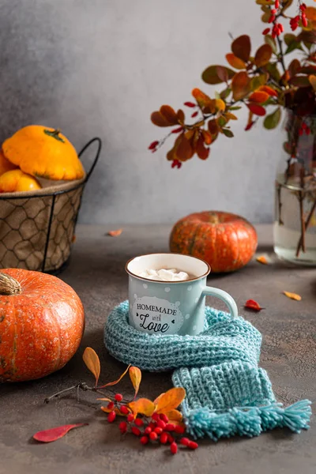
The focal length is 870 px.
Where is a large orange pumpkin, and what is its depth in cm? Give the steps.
Pixel: (216, 239)
Edges: (171, 231), (256, 246)
Size in pixels = sqrt((256 - 171)^2 + (246 - 231)^2) = 86 px
True size: about 11.6 cm
Depth = focal length * true size / size in pixels = 870 * 11.6 / 86 = 117.3 cm
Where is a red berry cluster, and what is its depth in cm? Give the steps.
Pixel: (150, 427)
Edges: (107, 408), (197, 447)
Size in pixels = sqrt((197 - 107)^2 + (447 - 408)^2) = 98 px
True size: about 8.7 cm
Depth = focal length * true size / size in pixels = 870 * 8.7 / 98 = 77.2 cm
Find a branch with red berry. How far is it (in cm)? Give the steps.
Pixel: (133, 411)
Edges: (46, 398), (196, 442)
Size in pixels = sqrt((196 - 46)^2 + (442 - 398)^2) = 156 px
True size: about 14.1 cm
Depth = focal length * true size / size in pixels = 870 * 14.1 / 156 = 78.6 cm
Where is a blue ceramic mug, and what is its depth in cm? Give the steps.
Pixel: (171, 295)
Edges: (129, 290), (236, 305)
Size in pixels = sqrt((236 - 129)^2 + (305 - 290)^2) = 108 px
True size: about 11.1 cm
Depth = focal length * true size / size in pixels = 870 * 11.1 / 108 = 89.4 cm
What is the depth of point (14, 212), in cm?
107.8
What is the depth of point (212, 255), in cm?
116.7
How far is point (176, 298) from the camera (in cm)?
88.5
